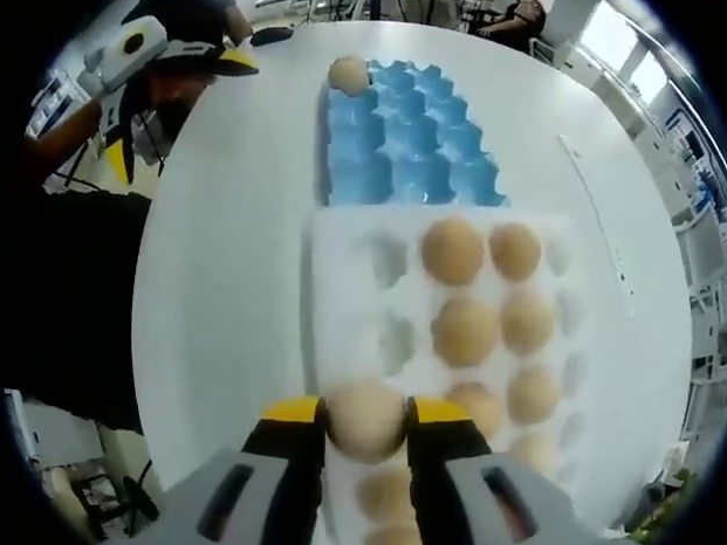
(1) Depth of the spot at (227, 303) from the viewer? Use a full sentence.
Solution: The spot at (227, 303) sits 17 cm from the camera.
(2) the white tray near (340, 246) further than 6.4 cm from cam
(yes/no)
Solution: yes
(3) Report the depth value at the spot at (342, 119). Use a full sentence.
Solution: The estimated depth of the spot at (342, 119) from the camera is 19 cm.
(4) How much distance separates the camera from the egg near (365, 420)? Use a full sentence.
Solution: The egg near (365, 420) has a depth from the camera of 8 cm.
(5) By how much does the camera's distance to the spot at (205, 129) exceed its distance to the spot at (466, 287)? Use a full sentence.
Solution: The spot at (205, 129) is more remote from the camera than the spot at (466, 287) by 9 cm.
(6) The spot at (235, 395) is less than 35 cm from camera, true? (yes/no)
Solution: yes
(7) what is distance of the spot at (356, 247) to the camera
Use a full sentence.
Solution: The range from the camera to the spot at (356, 247) is 16 cm.
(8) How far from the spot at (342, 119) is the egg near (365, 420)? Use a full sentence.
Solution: Going straight from the egg near (365, 420) to the spot at (342, 119) covers 22 cm.
